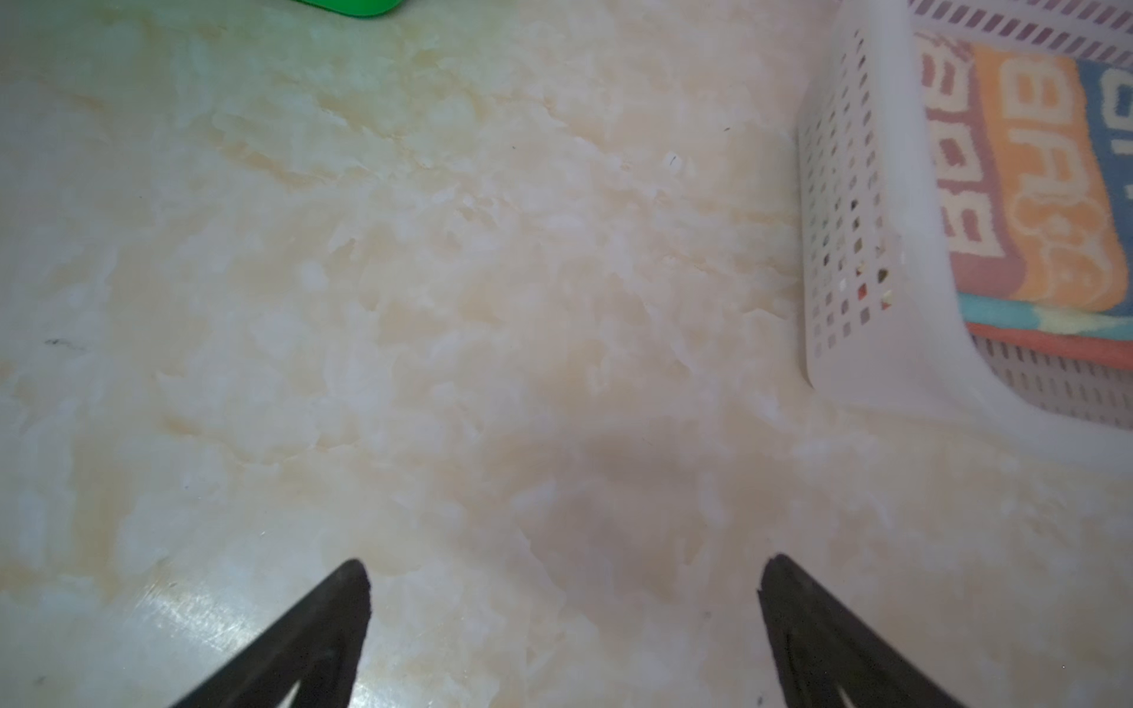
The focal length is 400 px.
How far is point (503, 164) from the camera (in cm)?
23.6
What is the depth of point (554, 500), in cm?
18.9
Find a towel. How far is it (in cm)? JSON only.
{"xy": [1028, 116], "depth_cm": 21.3}
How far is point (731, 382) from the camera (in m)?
0.216
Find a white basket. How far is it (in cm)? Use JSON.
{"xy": [891, 352], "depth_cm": 14.5}
